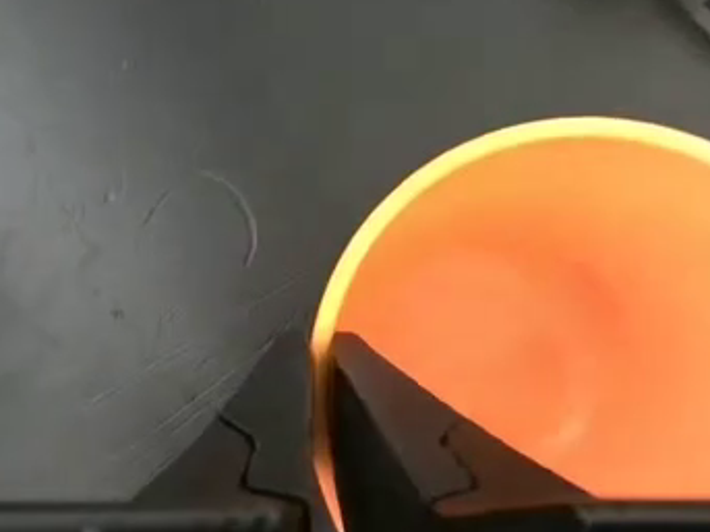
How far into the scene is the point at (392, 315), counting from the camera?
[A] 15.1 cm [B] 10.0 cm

[A] 15.1 cm

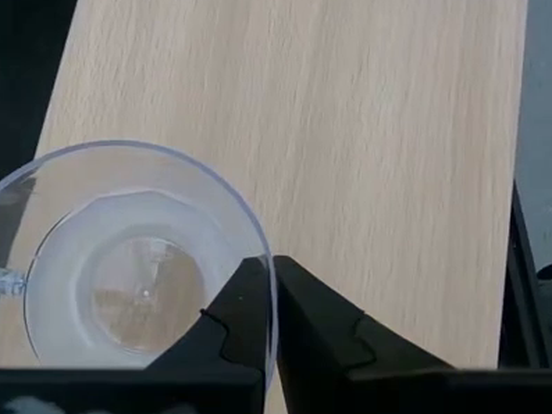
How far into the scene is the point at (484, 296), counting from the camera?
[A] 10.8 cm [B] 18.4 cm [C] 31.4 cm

[B] 18.4 cm

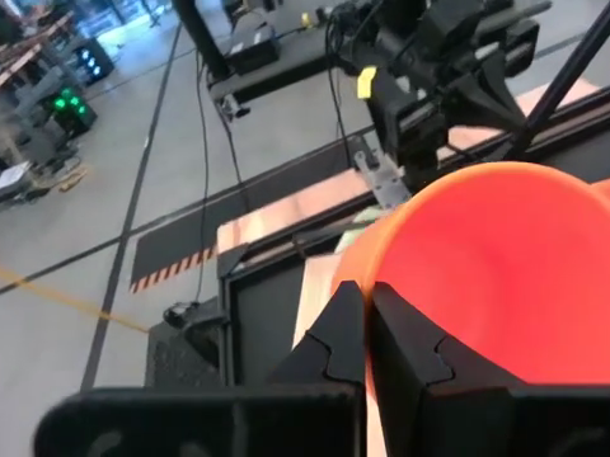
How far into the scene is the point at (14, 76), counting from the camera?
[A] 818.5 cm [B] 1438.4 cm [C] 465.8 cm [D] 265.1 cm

[C] 465.8 cm

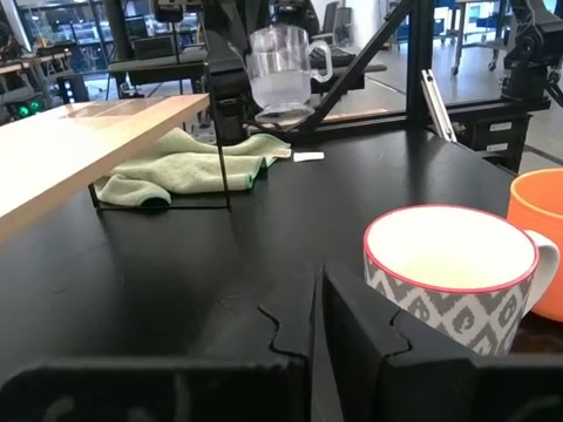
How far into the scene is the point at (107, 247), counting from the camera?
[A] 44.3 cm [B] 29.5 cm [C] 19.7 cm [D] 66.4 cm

[A] 44.3 cm

